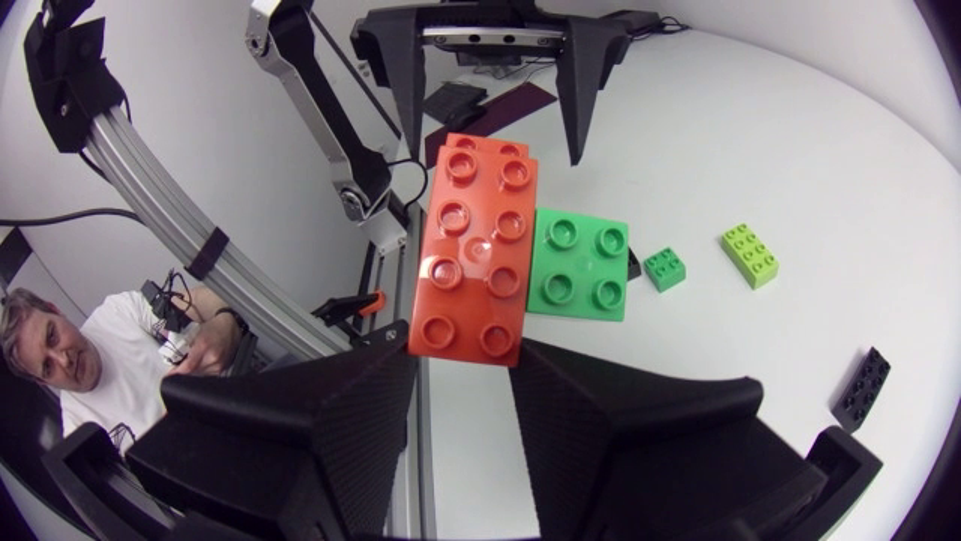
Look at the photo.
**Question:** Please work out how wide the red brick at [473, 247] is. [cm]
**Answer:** I'd put it at 3.0 cm.

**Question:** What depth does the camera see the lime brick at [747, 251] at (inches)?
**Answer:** I'd estimate 9.2 in.

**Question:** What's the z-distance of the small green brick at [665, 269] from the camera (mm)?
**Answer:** Somewhere near 277 mm.

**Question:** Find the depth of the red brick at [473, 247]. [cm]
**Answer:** 9.6 cm or so.

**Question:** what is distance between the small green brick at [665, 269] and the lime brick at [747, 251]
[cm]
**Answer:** Around 8.5 cm.

